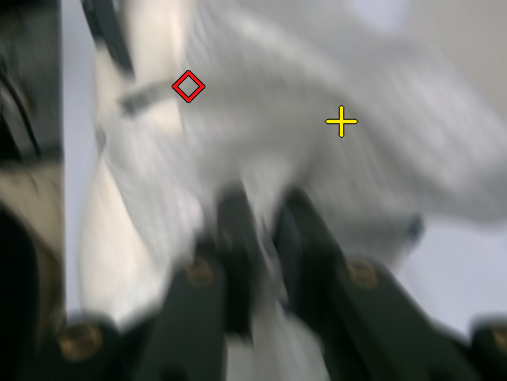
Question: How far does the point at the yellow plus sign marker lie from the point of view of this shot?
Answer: The point at the yellow plus sign marker has a depth from the camera of 0.090 meters.

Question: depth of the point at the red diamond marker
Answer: In this image, the depth of the point at the red diamond marker is roughly 0.105 meters.

